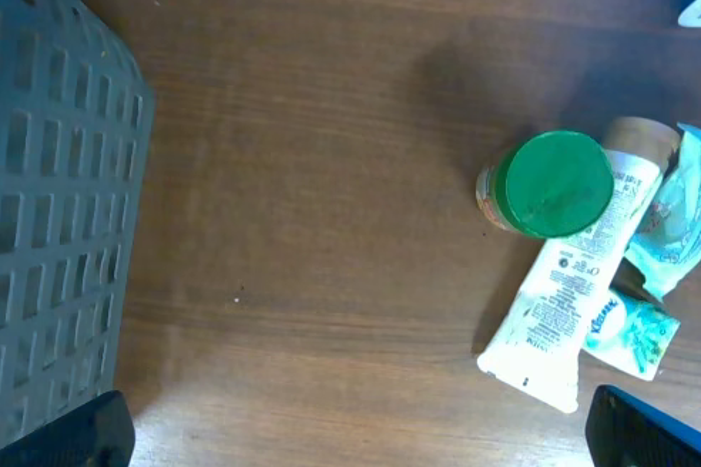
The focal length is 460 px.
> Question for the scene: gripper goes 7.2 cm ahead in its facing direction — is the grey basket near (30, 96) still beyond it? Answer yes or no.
yes
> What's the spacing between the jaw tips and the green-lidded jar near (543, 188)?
22.4 cm
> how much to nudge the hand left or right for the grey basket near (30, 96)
left 14.7 cm
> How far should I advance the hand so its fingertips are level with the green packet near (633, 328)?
20.8 cm
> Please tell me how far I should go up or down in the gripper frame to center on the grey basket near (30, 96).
up 4.5 cm
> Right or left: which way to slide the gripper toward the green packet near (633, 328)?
right
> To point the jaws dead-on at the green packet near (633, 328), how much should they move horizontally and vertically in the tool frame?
right 19.7 cm / down 12.6 cm
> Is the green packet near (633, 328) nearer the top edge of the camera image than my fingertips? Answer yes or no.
yes
